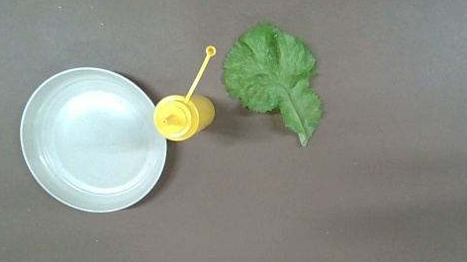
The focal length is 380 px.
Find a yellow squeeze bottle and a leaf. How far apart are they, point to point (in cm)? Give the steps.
Yellow squeeze bottle: at (181, 116), depth ≈ 38.8 cm
Leaf: at (269, 63), depth ≈ 50.6 cm
Offset across the image ≈ 12.4 cm
Depth offset = 50.6 - 38.8 = 11.8 cm
Straight-line distance = √(offset across the image² + depth offset²) = √(12.4² + 11.8²) = 17.1 cm
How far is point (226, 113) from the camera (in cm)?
53.6
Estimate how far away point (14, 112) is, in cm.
53.4
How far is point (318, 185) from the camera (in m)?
0.555
